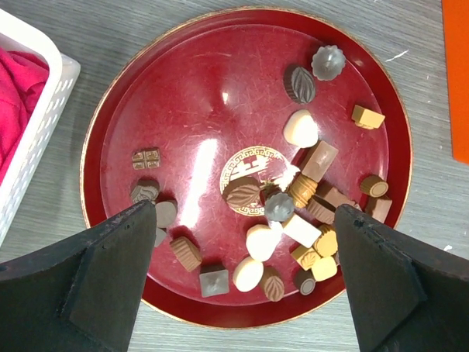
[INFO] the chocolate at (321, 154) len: 36mm
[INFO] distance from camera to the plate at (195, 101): 289mm
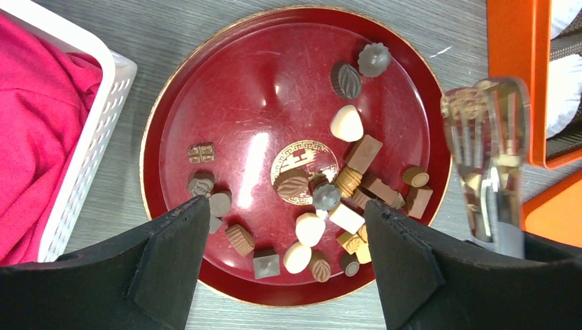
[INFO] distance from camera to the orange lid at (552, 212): 387mm
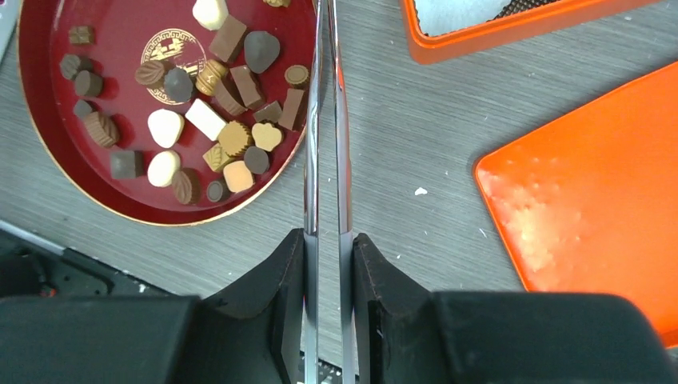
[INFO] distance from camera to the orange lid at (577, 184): 283mm
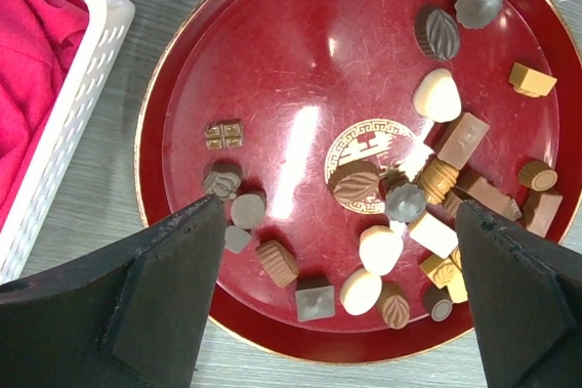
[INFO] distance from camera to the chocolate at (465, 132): 294mm
